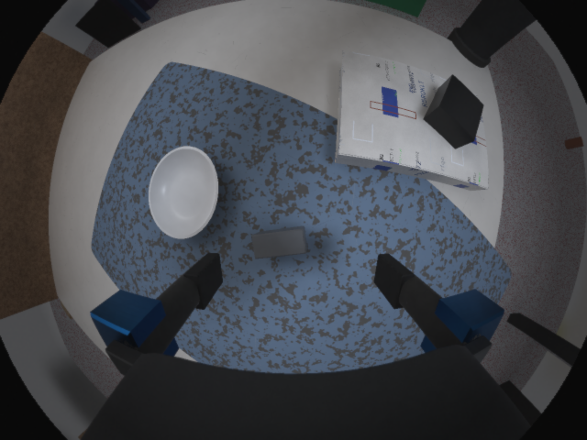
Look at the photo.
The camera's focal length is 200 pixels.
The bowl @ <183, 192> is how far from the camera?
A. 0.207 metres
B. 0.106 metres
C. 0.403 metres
A. 0.207 metres
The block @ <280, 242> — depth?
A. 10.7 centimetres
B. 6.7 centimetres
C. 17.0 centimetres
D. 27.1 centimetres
C. 17.0 centimetres
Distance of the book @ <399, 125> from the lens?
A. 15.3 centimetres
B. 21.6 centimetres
A. 15.3 centimetres
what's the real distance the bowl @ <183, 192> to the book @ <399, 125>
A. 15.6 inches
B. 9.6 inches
B. 9.6 inches
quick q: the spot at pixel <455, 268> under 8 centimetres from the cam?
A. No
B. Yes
A. No
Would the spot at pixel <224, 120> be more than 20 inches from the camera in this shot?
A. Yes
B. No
B. No
